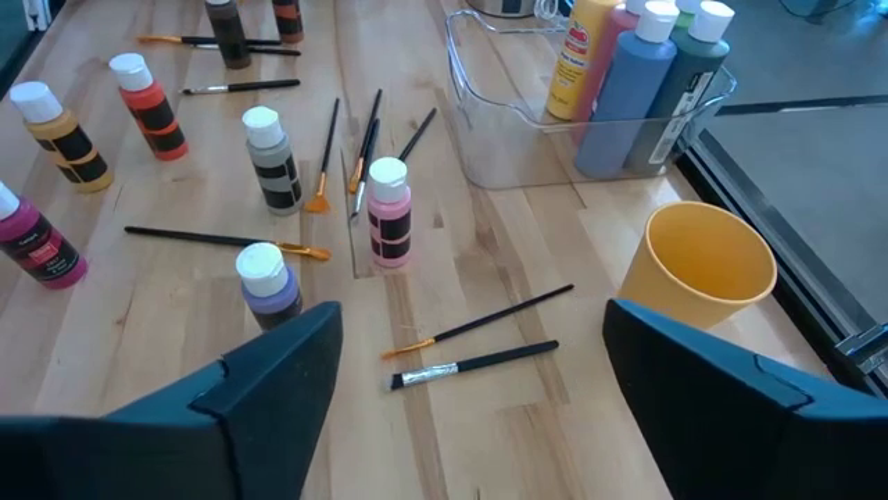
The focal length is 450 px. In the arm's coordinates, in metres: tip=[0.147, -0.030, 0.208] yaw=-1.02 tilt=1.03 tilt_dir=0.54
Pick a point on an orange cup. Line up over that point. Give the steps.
Orange cup: at (708, 271)
Where the gripper would land: (451, 495)
Offset right in the image ≈ 0.186 m
Offset up in the image ≈ 0.137 m
Image right, in the arm's axes = (cos(yaw), sin(yaw)) = (cos(-1.02), sin(-1.02)) = (0.523, -0.852)
Image up, in the arm's axes = (-sin(yaw), cos(yaw)) = (0.852, 0.523)
Move = offset right × image right + offset up × image up = 0.186 × (0.523, -0.852) + 0.137 × (0.852, 0.523) = (0.214, -0.087) m
Goal = tip + move = (0.147, -0.030) + (0.214, -0.087) = (0.361, -0.117) m
Distance to move = √(0.214² + (-0.087)²) = 0.231 m
Lined up before the move (within 0.02 m)? 0.231 ≥ 0.02, so no
